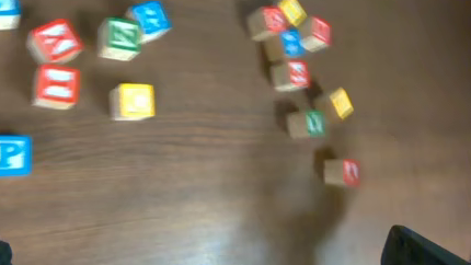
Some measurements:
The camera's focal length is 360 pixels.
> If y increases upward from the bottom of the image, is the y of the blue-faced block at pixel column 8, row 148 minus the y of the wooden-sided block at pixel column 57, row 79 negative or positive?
Negative
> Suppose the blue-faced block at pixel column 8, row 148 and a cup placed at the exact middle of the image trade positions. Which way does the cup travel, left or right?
Left
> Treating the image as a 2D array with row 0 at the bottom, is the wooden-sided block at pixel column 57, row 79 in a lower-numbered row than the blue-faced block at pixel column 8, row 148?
No
